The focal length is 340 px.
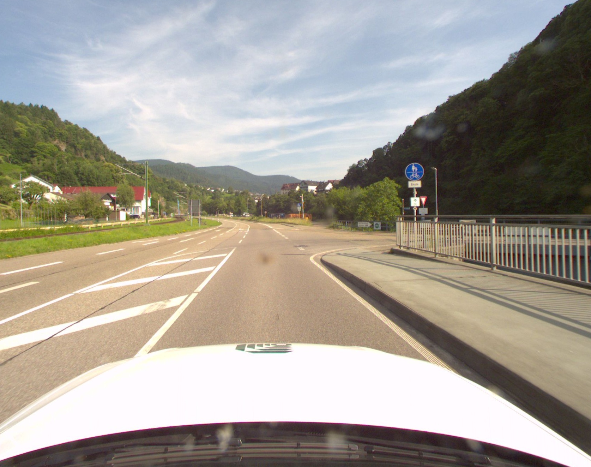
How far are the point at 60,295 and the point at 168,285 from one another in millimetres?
2151

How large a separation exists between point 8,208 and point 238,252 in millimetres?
67382

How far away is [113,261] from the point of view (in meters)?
12.1

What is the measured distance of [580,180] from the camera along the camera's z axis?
253ft

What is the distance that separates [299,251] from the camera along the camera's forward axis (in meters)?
14.9

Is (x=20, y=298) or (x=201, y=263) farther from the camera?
(x=201, y=263)

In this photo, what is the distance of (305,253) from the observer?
547 inches

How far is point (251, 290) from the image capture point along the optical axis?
23.4ft

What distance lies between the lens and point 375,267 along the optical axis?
29.0 ft

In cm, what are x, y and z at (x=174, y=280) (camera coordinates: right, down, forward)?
(-304, 113, 825)

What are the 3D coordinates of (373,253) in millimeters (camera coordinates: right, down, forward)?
(2821, 692, 13234)

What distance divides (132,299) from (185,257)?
6979mm

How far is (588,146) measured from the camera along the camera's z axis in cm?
7760

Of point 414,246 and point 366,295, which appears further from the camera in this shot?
point 414,246

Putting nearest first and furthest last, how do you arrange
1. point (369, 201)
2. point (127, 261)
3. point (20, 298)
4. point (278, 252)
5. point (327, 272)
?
point (20, 298), point (327, 272), point (127, 261), point (278, 252), point (369, 201)

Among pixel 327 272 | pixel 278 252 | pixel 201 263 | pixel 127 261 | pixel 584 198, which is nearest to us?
pixel 327 272

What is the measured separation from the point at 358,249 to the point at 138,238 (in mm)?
18582

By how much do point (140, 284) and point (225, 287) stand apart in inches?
85.3

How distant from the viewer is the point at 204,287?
7.50 meters

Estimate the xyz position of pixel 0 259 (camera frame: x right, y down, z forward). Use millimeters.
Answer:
(-11323, 1018, 12022)

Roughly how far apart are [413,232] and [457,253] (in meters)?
2.54

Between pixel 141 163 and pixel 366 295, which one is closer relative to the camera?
pixel 366 295

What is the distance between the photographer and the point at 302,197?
6588 centimetres
